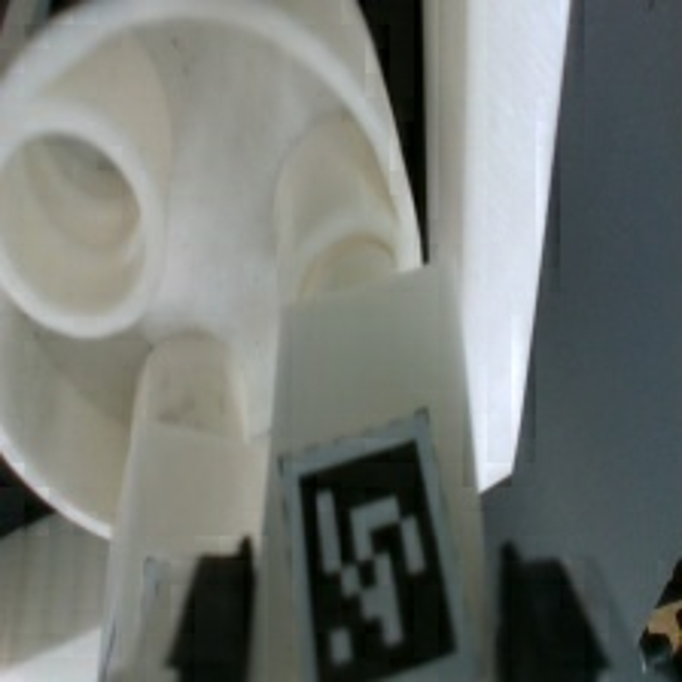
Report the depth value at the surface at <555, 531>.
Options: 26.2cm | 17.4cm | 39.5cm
26.2cm
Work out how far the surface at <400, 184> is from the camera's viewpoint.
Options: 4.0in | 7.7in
4.0in
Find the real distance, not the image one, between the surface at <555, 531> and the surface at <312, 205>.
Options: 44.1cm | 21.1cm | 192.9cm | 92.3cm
21.1cm
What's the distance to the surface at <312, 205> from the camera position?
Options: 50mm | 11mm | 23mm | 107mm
107mm
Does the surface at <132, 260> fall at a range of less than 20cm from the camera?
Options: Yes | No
Yes
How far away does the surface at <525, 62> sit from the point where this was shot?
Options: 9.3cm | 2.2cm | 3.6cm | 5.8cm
9.3cm
